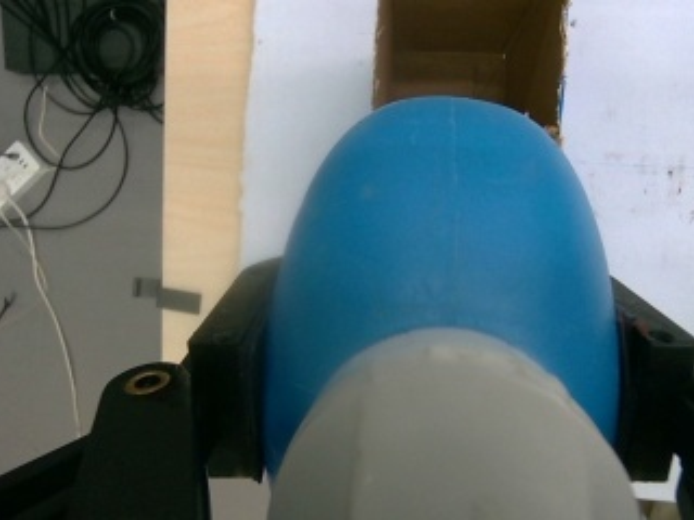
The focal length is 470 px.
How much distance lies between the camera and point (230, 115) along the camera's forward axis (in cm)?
44.8

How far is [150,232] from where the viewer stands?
117.8 centimetres

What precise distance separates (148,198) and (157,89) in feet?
0.84

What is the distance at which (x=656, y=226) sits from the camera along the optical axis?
39.0 cm

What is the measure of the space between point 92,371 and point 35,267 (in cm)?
30.1

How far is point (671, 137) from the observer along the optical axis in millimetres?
382

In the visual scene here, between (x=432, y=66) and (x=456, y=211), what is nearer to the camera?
(x=456, y=211)

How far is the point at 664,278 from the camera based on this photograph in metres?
0.39

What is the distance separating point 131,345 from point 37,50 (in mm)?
743

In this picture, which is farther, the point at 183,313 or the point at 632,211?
the point at 183,313

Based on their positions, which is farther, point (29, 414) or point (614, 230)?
point (29, 414)

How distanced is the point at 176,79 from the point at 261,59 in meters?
0.09

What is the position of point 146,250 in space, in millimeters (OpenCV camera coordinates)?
(-494, -24, 1185)

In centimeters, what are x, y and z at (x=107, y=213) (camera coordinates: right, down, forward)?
(-59.0, -11.5, 118.7)

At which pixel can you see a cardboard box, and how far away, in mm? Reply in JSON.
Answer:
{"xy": [471, 50], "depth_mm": 389}

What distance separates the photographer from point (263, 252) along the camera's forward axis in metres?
0.45

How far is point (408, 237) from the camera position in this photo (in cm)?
7.3

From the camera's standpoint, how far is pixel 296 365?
7.5cm
